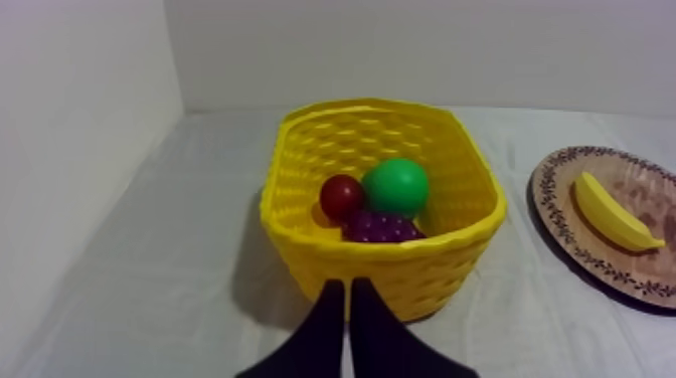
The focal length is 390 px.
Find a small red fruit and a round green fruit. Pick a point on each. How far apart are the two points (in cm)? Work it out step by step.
Small red fruit: at (342, 194), depth ≈ 40.9 cm
Round green fruit: at (395, 186), depth ≈ 39.8 cm
Difference in the image plane ≈ 5.5 cm
Depth difference = 40.9 - 39.8 = 1.1 cm
Straight-line distance = √(difference in the image plane² + depth difference²) = √(5.5² + 1.1²) = 5.6 cm
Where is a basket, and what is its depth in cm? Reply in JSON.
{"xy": [402, 272], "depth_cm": 25.8}
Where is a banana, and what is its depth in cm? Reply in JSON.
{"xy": [614, 213], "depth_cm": 36.8}
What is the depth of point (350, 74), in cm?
67.7
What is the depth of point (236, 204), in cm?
47.8
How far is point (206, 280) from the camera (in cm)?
37.7
